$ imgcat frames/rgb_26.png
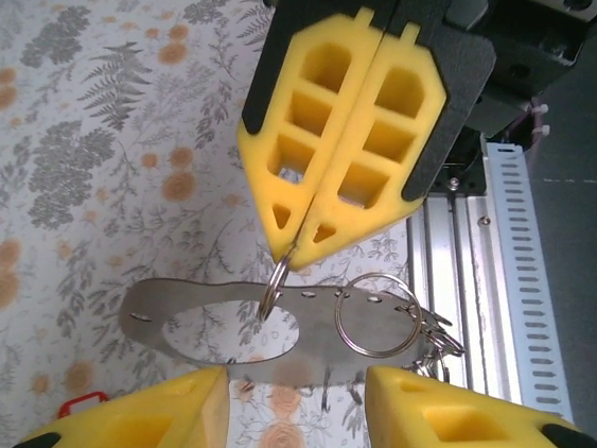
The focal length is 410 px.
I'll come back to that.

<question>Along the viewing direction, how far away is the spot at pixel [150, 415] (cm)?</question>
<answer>Roughly 7.0 centimetres</answer>
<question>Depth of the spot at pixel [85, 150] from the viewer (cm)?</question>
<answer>Roughly 50.8 centimetres</answer>
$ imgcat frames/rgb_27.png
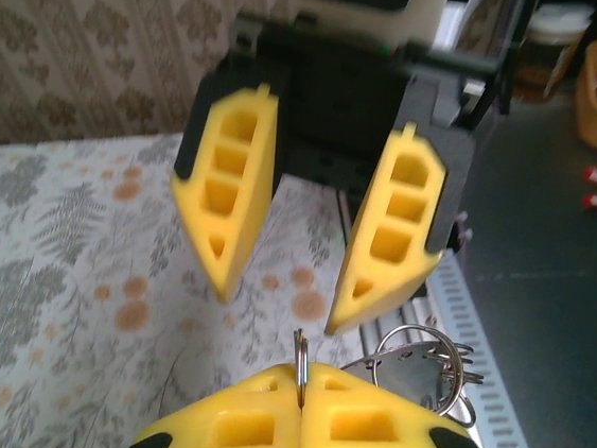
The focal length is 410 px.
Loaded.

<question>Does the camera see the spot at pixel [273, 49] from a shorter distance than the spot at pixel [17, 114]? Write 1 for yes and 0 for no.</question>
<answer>1</answer>
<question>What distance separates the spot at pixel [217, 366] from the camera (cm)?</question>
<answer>Roughly 42.5 centimetres</answer>
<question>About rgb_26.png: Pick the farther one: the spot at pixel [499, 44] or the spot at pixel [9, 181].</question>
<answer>The spot at pixel [9, 181]</answer>
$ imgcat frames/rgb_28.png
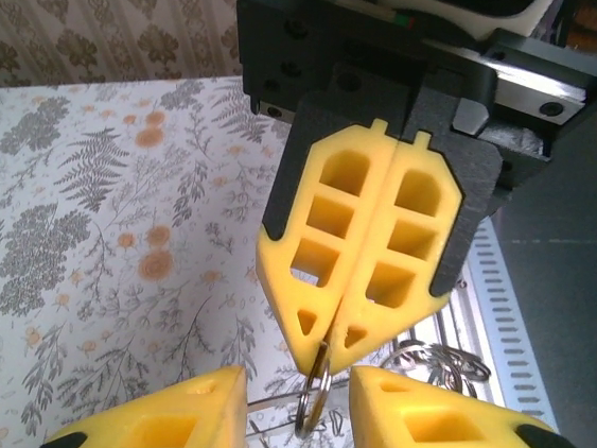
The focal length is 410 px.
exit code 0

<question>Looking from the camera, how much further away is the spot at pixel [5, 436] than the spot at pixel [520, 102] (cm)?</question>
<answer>Roughly 24.8 centimetres</answer>
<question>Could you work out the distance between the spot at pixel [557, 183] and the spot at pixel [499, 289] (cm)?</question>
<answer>Roughly 18.0 centimetres</answer>
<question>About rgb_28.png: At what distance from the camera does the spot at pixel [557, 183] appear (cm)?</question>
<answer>Roughly 51.3 centimetres</answer>
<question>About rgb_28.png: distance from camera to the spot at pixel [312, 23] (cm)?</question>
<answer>Roughly 10.6 centimetres</answer>
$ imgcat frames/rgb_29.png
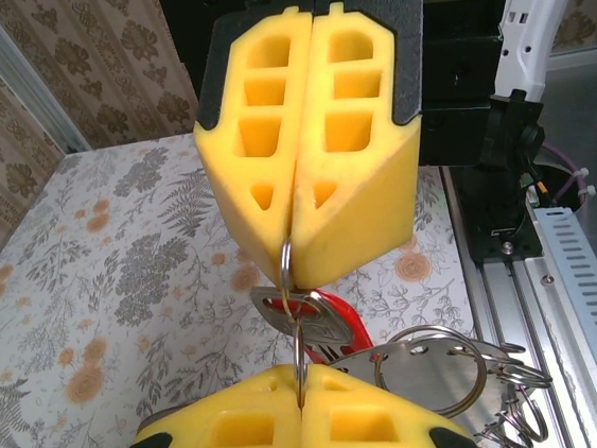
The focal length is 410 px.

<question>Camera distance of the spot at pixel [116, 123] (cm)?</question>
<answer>Roughly 86.5 centimetres</answer>
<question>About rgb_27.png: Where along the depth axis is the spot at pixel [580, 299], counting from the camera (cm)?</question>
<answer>Roughly 46.6 centimetres</answer>
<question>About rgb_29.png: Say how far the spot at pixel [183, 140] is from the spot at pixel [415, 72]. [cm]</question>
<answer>Roughly 73.4 centimetres</answer>
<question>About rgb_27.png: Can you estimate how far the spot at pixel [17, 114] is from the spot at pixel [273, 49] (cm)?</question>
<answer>Roughly 77.4 centimetres</answer>
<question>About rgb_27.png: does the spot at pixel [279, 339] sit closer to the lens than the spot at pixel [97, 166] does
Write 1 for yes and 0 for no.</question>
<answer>1</answer>
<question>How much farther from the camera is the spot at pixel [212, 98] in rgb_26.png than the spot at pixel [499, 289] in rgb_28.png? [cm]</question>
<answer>9.6 centimetres</answer>
